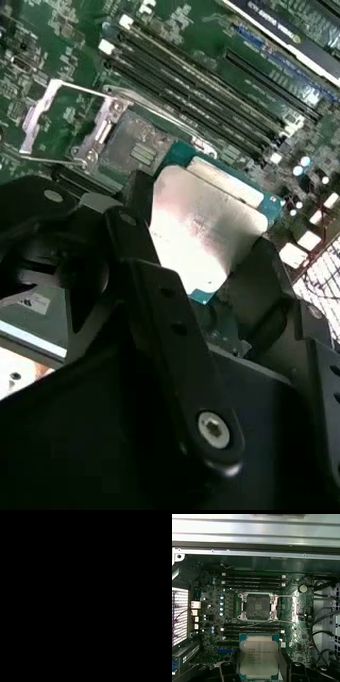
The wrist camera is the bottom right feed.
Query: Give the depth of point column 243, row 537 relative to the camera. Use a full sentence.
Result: Point column 243, row 537 sits 37.7 cm from the camera.
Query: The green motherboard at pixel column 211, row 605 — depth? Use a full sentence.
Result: In camera coordinates, the green motherboard at pixel column 211, row 605 has a depth of 34.6 cm.
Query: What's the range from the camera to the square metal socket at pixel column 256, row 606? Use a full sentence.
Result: The photo places the square metal socket at pixel column 256, row 606 at a depth of 35.4 cm.
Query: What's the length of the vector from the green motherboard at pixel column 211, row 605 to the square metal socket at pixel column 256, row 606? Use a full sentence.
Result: The distance separating the green motherboard at pixel column 211, row 605 and the square metal socket at pixel column 256, row 606 is roughly 11.4 cm.
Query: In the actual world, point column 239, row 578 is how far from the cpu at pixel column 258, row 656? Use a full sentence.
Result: The vector from point column 239, row 578 to the cpu at pixel column 258, row 656 has a length of 23.6 cm.
